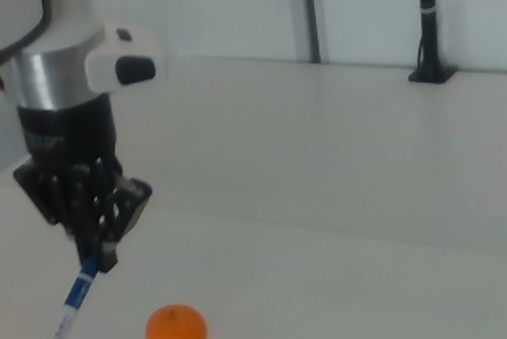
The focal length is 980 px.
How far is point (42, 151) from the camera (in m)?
0.807
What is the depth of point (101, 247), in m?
0.892
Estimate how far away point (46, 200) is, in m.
0.887
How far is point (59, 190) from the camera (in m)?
0.855
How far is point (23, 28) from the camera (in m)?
0.690
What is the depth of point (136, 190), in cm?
84.0
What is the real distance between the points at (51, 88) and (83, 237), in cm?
17.5
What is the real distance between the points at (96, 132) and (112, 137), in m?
0.024
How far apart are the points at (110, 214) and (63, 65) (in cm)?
16.7
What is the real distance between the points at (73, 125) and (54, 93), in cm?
3.5
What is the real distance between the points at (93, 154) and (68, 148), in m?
0.022
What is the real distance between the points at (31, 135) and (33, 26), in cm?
12.7
